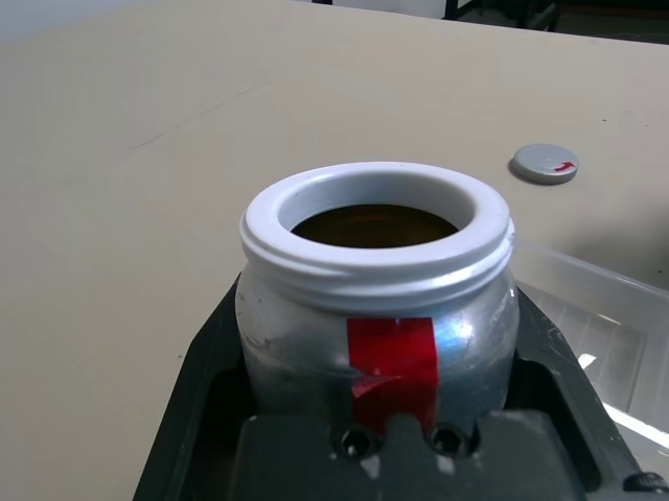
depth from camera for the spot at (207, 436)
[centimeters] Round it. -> about 7cm
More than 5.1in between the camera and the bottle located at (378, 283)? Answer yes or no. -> no
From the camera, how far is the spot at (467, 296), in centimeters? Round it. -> about 7cm
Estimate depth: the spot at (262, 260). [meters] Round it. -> about 0.07m
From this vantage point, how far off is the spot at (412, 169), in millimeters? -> about 102mm
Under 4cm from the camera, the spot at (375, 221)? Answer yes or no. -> no
